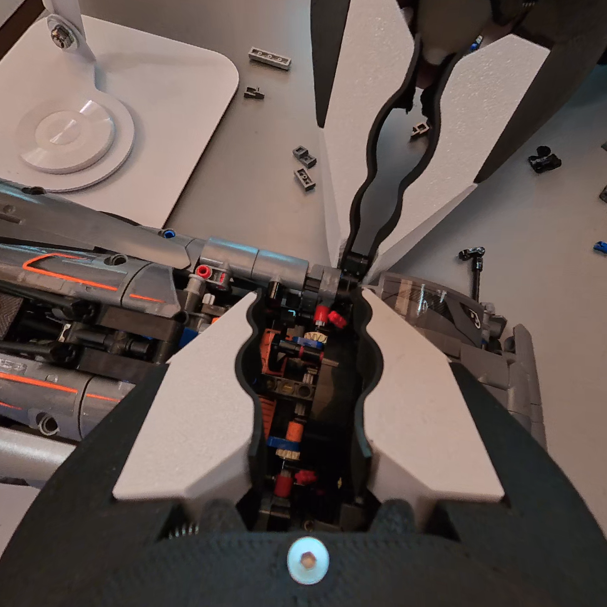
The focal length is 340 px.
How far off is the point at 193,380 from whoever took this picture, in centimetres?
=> Approximately 8.6 centimetres
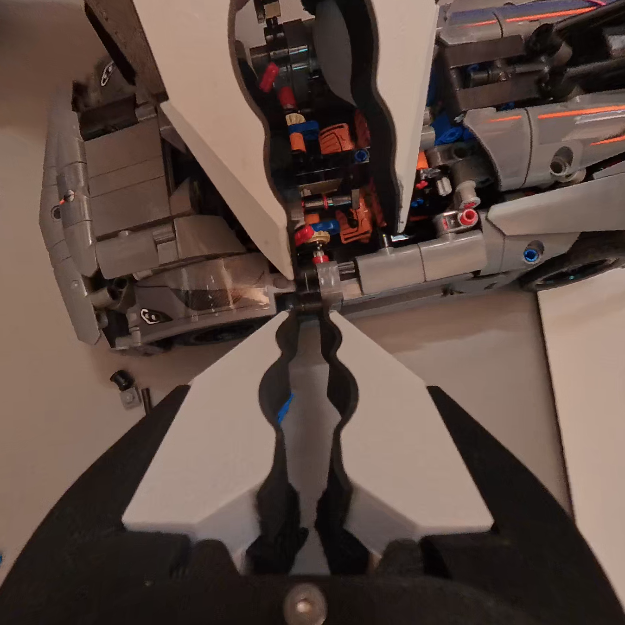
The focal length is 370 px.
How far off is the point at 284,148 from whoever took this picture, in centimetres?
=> Approximately 16.2 centimetres
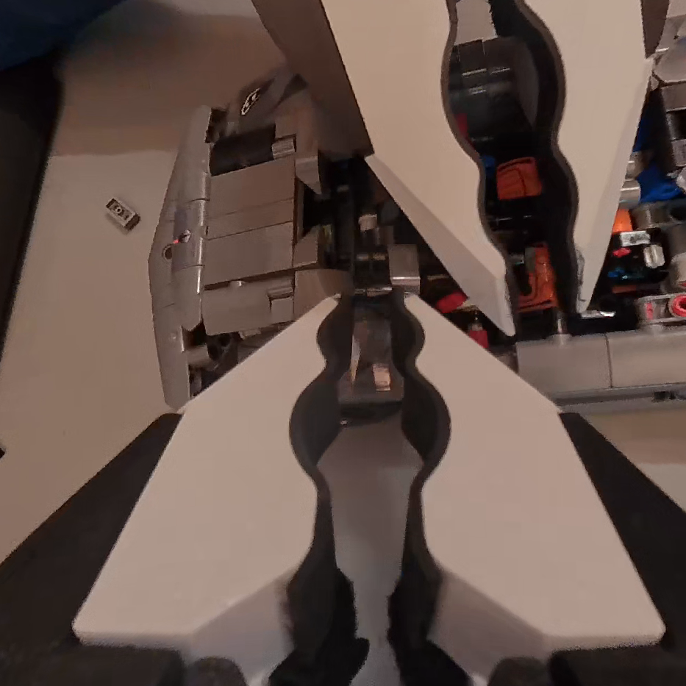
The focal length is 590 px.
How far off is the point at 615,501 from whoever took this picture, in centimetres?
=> Approximately 7.7 centimetres
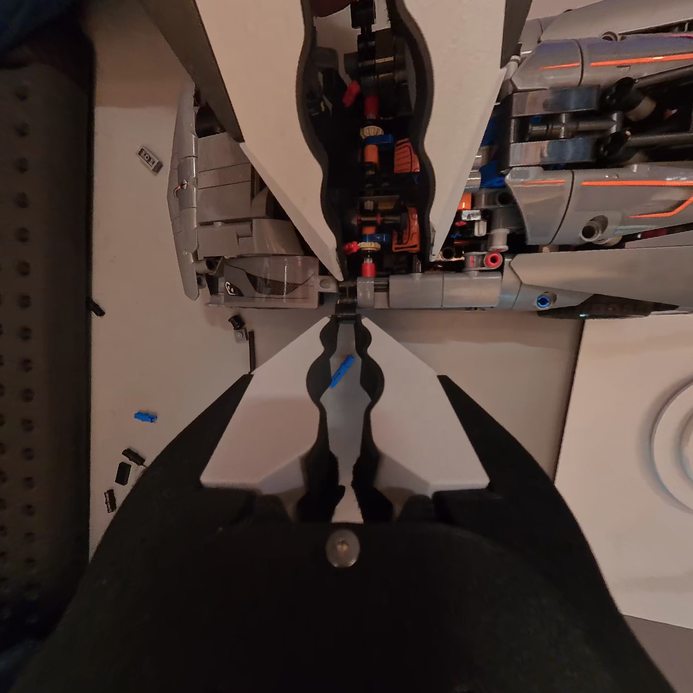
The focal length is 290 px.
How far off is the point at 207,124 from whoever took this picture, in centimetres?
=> Approximately 13.7 centimetres
